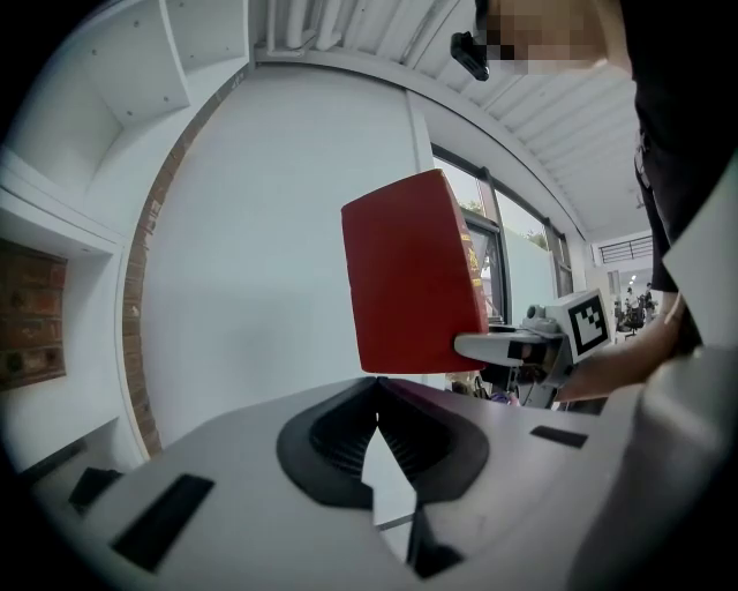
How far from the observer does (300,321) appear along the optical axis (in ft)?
1.690

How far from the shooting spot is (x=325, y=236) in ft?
1.846

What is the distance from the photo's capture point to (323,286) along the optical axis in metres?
0.547

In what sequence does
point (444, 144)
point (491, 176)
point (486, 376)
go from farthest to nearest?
point (491, 176) → point (444, 144) → point (486, 376)

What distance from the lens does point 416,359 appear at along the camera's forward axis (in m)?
0.202

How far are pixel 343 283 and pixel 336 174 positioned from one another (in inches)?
16.91

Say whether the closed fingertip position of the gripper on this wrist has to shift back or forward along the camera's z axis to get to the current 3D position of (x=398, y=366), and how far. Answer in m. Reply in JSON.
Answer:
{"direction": "forward", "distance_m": 0.100}

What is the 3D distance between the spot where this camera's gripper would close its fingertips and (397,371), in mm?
111

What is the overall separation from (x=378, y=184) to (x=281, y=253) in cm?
46.6

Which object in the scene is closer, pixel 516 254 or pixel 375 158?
pixel 375 158

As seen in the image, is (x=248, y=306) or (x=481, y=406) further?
(x=248, y=306)

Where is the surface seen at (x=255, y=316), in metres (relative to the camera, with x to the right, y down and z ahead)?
(-0.357, 0.070, 0.474)

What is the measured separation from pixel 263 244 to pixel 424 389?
601 millimetres

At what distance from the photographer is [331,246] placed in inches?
22.28

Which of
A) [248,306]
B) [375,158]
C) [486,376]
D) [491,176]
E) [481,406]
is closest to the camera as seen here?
[481,406]

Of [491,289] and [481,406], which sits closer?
[481,406]

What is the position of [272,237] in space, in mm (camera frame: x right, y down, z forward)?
(-323, -186, 509)

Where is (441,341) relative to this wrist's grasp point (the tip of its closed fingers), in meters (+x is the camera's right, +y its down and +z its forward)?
(0.073, 0.002, 0.083)

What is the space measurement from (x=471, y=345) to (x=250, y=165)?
84.6 centimetres

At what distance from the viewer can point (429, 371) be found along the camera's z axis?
195mm

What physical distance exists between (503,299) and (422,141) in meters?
1.295

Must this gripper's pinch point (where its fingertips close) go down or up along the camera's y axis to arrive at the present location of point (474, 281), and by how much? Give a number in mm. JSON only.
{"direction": "up", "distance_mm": 69}

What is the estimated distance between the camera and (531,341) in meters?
0.142

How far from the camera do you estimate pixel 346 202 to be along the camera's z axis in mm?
596

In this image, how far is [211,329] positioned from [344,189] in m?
0.664

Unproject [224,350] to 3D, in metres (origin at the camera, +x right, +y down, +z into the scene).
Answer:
(-0.459, 0.175, 0.433)

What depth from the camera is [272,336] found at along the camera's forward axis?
0.485 m
